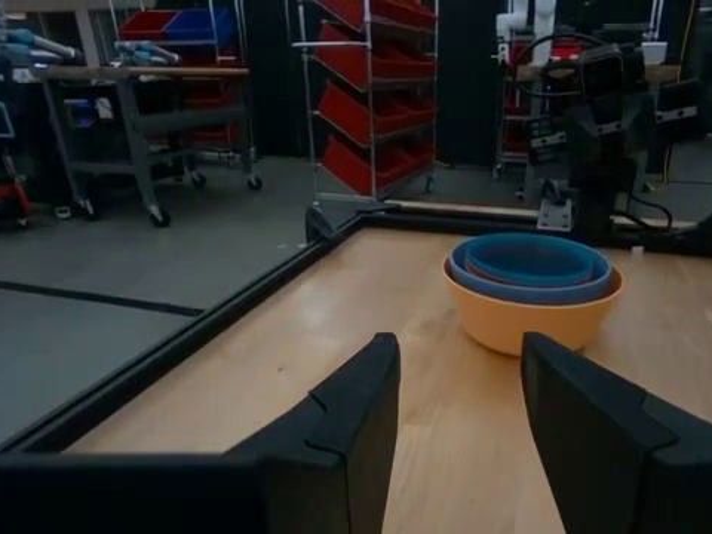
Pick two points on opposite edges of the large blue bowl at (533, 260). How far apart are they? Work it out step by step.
Actual size ~ 12.2 cm
Opposite edges: (467, 253), (592, 267)
Apparent size = sqrt((592 - 467)**2 + (267 - 253)**2) = 126 px
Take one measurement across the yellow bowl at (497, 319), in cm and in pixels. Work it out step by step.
Actual size ~ 13.1 cm
Opposite edges: (455, 306), (606, 314)
Apparent size = sqrt((606 - 455)**2 + (314 - 306)**2) = 151 px
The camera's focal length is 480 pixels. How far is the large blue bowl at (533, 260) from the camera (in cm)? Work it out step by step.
Depth = focal length * actual size / apparent size = 480 * 12.2 / 126 = 46.5 cm
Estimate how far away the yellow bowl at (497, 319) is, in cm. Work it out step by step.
Depth = focal length * actual size / apparent size = 480 * 13.1 / 151 = 41.6 cm
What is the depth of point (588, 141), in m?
0.526
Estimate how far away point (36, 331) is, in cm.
192.0
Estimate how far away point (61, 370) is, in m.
1.663
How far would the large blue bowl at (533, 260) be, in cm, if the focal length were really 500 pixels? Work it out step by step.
Depth = focal length * actual size / apparent size = 500 * 12.2 / 126 = 48.4 cm
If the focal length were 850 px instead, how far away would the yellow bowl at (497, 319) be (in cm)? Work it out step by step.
Depth = focal length * actual size / apparent size = 850 * 13.1 / 151 = 73.7 cm
